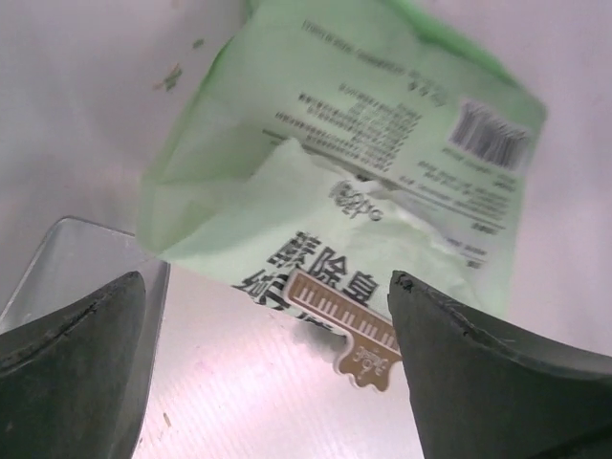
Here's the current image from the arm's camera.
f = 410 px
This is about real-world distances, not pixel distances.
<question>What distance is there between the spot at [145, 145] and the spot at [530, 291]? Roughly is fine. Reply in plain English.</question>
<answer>Around 0.33 m, point to point.</answer>
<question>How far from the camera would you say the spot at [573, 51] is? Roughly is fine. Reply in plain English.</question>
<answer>Maybe 0.36 m.</answer>
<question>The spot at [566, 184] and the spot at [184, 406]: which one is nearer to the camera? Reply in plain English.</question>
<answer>The spot at [184, 406] is closest.</answer>
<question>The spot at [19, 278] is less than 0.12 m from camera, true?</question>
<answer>No.</answer>
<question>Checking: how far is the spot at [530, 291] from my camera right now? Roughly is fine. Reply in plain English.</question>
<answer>Roughly 0.37 m from the viewpoint.</answer>
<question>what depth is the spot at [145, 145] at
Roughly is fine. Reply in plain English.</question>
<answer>Estimated at 0.22 m.</answer>
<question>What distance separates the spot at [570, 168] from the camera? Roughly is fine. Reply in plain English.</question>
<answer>Approximately 0.37 m.</answer>
